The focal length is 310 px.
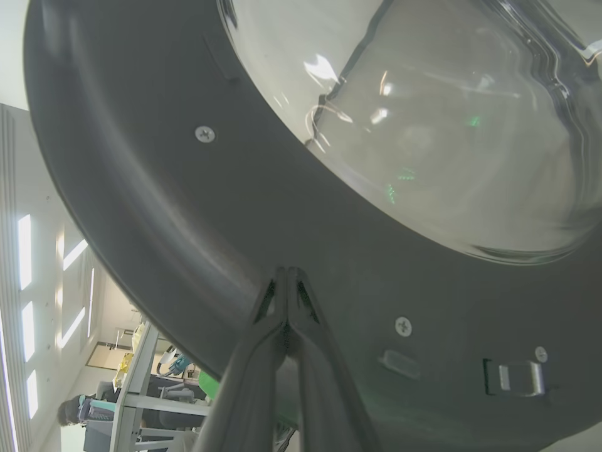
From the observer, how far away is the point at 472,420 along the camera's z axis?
0.125 metres

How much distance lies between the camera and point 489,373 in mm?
135

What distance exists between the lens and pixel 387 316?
0.128m

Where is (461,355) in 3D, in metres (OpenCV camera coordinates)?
(0.068, 0.055, 0.133)

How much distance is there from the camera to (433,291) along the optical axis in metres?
0.145

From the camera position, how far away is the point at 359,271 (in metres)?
0.135

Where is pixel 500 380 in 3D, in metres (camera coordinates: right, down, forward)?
(0.088, 0.068, 0.136)

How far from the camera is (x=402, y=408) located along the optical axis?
11.9cm

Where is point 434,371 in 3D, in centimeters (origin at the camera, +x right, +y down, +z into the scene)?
(5.5, 6.0, 12.6)

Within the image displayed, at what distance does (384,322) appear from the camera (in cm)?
12.6

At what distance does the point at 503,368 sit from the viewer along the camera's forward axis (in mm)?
139

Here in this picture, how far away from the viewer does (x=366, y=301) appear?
128mm
